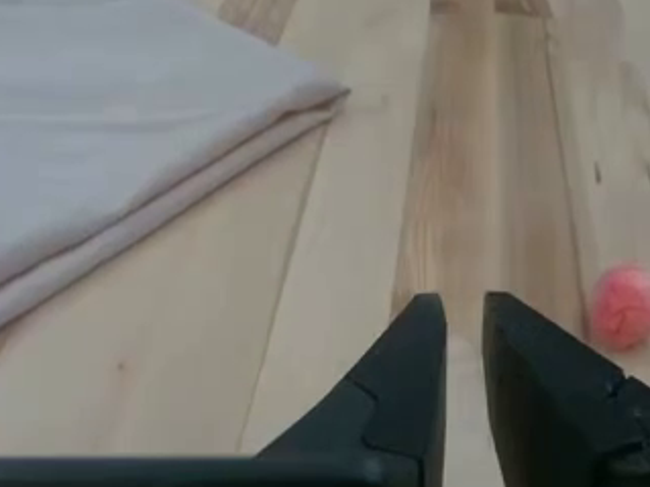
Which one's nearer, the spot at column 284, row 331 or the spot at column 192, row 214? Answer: The spot at column 284, row 331
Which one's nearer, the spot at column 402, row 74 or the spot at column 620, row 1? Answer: The spot at column 402, row 74
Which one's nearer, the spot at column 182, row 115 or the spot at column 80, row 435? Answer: The spot at column 80, row 435
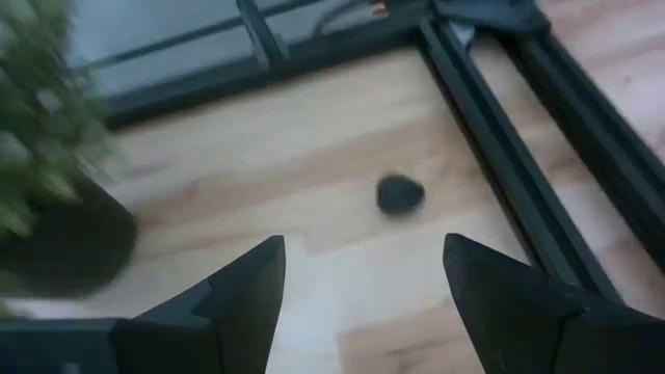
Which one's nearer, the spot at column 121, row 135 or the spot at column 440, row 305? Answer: The spot at column 440, row 305
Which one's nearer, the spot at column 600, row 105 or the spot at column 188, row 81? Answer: The spot at column 600, row 105
